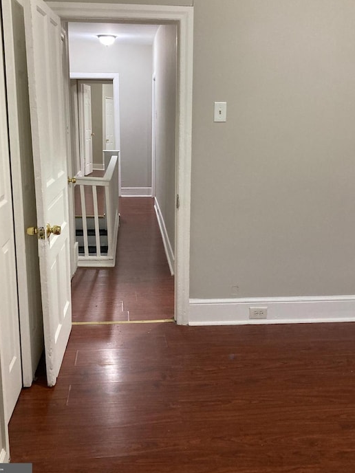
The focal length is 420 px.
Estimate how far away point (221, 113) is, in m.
2.643
